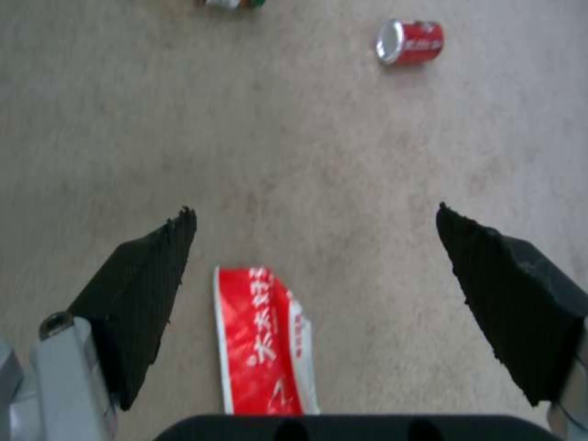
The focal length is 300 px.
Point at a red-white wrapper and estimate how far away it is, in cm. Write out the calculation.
Location: (262, 325)
Opposite edges: (218, 345), (311, 336)
Size in pixels = √((311 − 218)² + (345 − 336)²) = 93 px
Real size ≈ 9.6 cm
Distance from the camera = focal length × real size / size in pixels = 300 × 9.6 / 93 = 31.0 cm
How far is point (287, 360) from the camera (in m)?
0.310
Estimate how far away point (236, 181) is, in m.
0.365
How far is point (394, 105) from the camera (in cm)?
53.1
